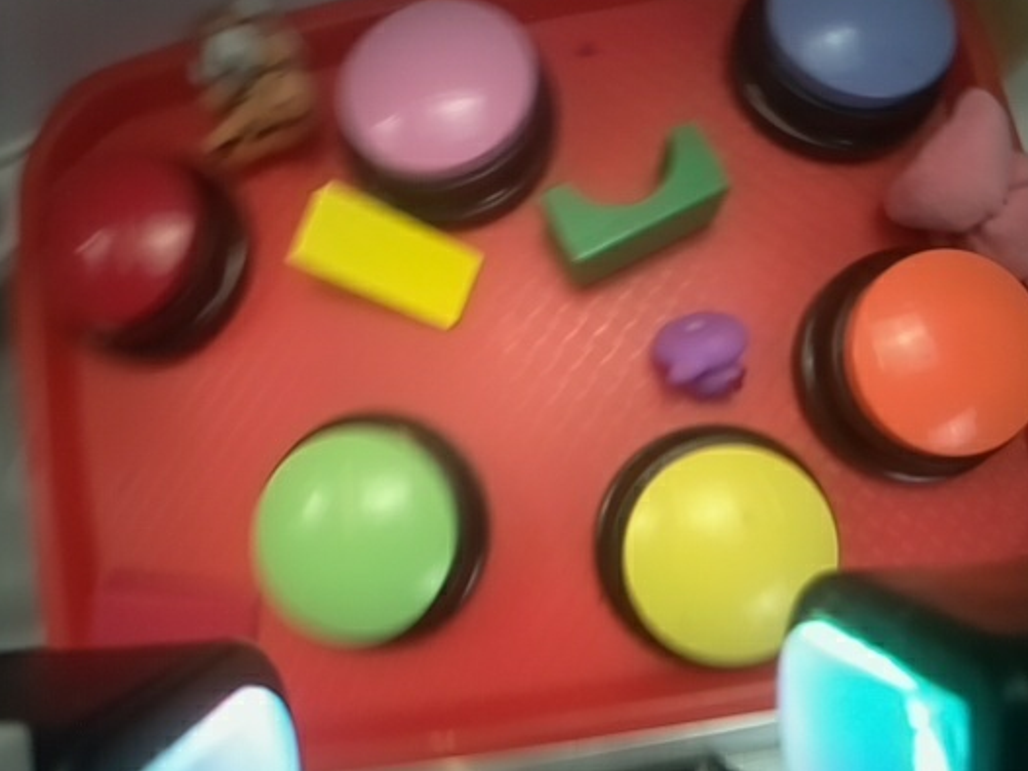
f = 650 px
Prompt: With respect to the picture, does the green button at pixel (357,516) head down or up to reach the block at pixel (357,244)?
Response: Up.

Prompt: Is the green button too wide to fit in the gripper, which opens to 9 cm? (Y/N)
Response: N.

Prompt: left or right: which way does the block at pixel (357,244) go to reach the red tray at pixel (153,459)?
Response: Left.

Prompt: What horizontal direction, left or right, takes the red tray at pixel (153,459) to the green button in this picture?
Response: Right.

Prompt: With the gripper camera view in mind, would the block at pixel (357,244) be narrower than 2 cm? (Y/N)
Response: N.

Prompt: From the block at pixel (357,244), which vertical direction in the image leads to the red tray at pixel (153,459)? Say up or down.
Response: Down.

